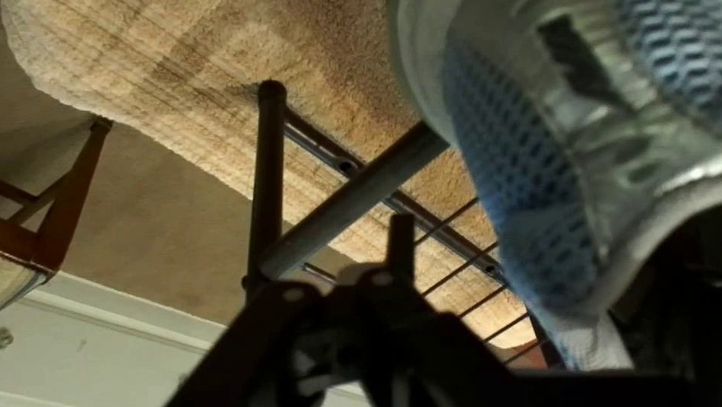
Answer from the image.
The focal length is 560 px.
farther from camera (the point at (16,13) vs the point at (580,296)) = The point at (16,13).
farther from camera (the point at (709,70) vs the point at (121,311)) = The point at (121,311).
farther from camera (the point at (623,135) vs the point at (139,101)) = The point at (139,101).
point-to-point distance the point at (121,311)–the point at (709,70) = 1714 mm.
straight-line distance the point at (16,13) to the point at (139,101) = 73 mm.
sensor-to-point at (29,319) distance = 1441 mm.
